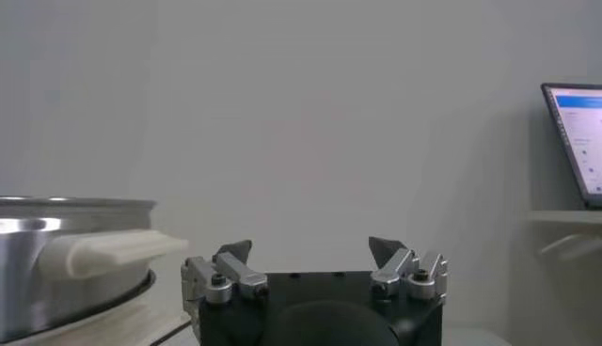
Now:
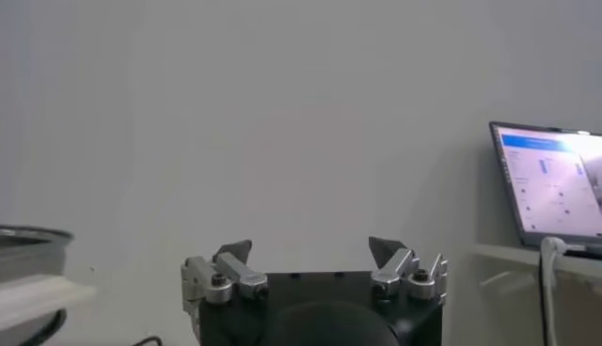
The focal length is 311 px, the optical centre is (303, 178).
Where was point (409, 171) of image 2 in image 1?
[456, 140]
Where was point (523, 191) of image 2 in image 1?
[584, 152]
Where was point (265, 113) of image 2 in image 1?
[307, 90]
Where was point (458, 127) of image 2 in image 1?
[506, 92]
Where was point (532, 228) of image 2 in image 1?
[597, 189]
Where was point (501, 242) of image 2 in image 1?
[559, 209]
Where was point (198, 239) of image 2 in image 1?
[250, 216]
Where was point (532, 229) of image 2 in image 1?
[597, 191]
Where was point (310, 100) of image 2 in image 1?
[351, 74]
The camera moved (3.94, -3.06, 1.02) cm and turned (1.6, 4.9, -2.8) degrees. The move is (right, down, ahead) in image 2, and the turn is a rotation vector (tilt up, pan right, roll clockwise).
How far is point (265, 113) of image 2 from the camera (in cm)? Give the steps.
Same point in image 1: (307, 90)
Lens distortion: small
Without the rotation = (307, 90) rotated by (-1.6, -4.9, 2.8) degrees = (285, 99)
Disparity in x = 285 - 265 = 20 px
Pixels from centre = 285 - 303 = -18 px
Depth = (focal length · move right - pixels from centre · move ahead) / disparity = (311 · 3.94 - (-18) · 1.02) / 20 = (1225.34 - (-18.36)) / 20 = 1243.7 / 20 = 62.2 cm
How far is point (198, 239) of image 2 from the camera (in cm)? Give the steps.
Same point in image 1: (250, 216)
Lens distortion: small
Without the rotation = (250, 216) rotated by (-1.6, -4.9, 2.8) degrees = (220, 222)
Disparity in x = 220 - 198 = 22 px
Pixels from centre = 220 - 303 = -83 px
Depth = (focal length · move right - pixels from centre · move ahead) / disparity = (311 · 3.94 - (-83) · 1.02) / 22 = (1225.34 - (-84.66)) / 22 = 1310 / 22 = 59.5 cm
